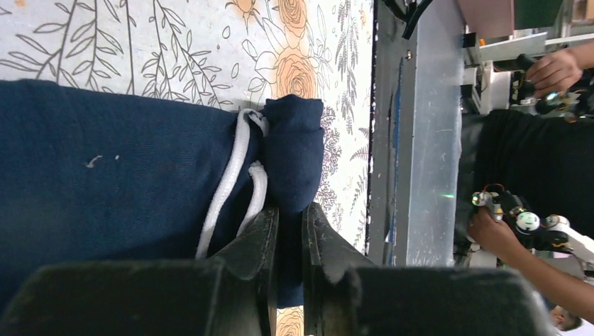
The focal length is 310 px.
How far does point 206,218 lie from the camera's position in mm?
114

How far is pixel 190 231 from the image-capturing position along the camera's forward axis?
11.1cm

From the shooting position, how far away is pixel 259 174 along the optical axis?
12.9 centimetres

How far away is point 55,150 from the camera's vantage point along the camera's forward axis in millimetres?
77

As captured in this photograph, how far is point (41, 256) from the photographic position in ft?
0.251

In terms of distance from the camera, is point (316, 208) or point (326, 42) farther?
point (326, 42)

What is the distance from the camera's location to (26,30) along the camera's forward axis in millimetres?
76

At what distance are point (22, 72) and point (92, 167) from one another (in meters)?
0.027

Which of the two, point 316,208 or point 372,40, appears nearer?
point 316,208

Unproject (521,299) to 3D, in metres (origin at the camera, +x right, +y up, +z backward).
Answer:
(0.023, -0.013, -0.030)

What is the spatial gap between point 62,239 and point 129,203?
19 mm

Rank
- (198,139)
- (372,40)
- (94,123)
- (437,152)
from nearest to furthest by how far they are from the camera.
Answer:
(94,123) < (198,139) < (372,40) < (437,152)

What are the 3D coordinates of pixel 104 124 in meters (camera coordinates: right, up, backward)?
(-0.054, 0.012, -0.086)

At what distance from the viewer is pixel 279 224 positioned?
0.121 meters

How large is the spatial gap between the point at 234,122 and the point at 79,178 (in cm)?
6.0

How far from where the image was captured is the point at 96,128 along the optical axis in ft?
0.276

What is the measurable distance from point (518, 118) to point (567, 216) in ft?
0.916

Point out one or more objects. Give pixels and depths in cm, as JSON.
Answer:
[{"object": "navy blue underwear", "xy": [103, 176], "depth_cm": 8.7}]
